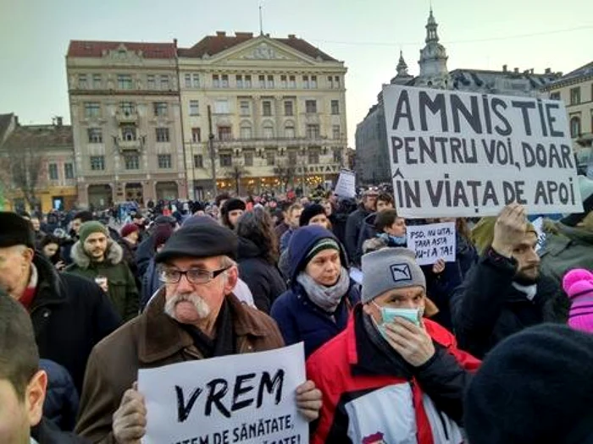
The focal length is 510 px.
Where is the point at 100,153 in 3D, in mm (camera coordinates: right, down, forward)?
(-22833, -7989, 58938)

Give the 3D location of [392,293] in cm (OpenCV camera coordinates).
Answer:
(44, 33, 229)

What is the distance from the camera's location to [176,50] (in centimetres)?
6431

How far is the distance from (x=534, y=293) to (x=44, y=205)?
6405 cm

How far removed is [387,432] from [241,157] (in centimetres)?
6321

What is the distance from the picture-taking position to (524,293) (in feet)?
8.38

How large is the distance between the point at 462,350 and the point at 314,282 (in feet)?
3.19

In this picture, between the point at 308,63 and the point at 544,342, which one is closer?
the point at 544,342

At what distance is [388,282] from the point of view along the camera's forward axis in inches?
90.1

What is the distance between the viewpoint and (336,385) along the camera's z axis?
7.02ft

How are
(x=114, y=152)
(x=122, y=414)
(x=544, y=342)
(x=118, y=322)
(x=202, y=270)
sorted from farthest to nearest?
1. (x=114, y=152)
2. (x=118, y=322)
3. (x=202, y=270)
4. (x=122, y=414)
5. (x=544, y=342)

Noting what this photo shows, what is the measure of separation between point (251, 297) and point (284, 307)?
59 cm

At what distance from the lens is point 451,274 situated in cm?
500

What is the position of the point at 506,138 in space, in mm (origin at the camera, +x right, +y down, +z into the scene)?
(1188, -475, 2867)

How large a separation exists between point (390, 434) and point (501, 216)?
3.64 feet

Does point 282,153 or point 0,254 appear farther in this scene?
point 282,153

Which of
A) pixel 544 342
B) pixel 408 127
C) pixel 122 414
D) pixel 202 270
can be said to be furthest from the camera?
pixel 408 127

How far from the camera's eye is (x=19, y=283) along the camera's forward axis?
280 centimetres

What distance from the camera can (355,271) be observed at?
4.91 m

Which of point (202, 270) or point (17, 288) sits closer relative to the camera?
point (202, 270)

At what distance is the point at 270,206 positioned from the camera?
1583 cm

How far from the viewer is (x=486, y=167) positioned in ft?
9.05

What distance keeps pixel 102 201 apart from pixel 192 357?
2416 inches
